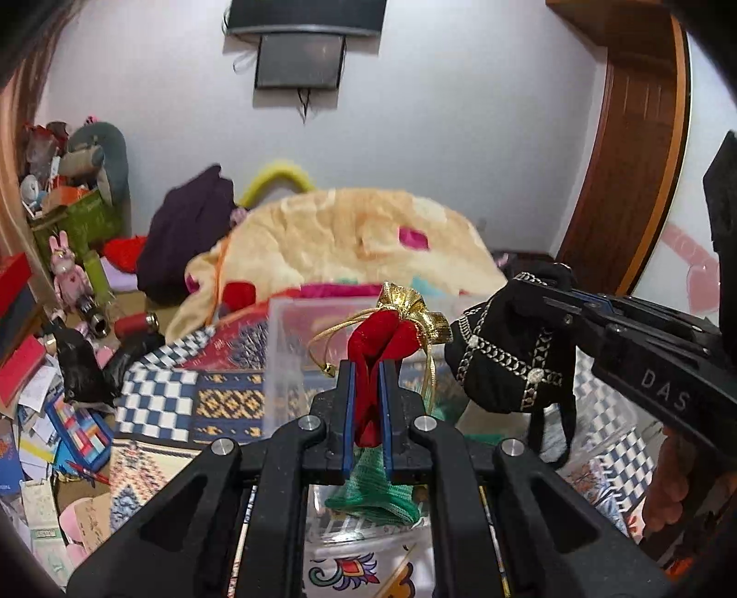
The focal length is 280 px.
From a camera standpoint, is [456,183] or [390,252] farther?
[456,183]

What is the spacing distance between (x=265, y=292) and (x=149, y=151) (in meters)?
1.301

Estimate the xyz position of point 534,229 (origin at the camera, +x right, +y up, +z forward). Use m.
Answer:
(1.311, 0.535, 1.932)

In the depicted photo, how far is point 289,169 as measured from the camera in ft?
4.301

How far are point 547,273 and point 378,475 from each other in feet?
0.501

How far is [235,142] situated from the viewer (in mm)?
1147

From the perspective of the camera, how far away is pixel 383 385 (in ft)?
0.324

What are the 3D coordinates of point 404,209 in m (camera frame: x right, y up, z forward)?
(0.096, 0.242, 0.755)

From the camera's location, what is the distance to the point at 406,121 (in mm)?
1279

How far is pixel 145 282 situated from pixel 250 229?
32.2 centimetres

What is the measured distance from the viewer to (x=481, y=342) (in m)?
0.143

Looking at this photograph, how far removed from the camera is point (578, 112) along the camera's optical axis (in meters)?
1.326

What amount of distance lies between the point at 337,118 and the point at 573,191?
1897 millimetres

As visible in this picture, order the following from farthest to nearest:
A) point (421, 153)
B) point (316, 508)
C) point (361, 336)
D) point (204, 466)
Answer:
point (421, 153), point (316, 508), point (361, 336), point (204, 466)

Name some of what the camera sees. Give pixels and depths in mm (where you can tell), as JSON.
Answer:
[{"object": "black pouch", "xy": [507, 359], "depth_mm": 129}, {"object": "patterned cover", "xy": [184, 400], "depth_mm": 193}, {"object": "clear plastic box", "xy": [286, 368]}, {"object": "red velvet pouch", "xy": [385, 338], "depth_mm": 131}, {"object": "dark garment", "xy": [184, 239], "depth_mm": 590}, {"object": "green mesh bag", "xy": [376, 492]}]

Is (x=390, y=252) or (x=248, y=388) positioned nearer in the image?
(x=248, y=388)

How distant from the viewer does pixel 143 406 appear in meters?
0.176

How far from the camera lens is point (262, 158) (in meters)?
1.238
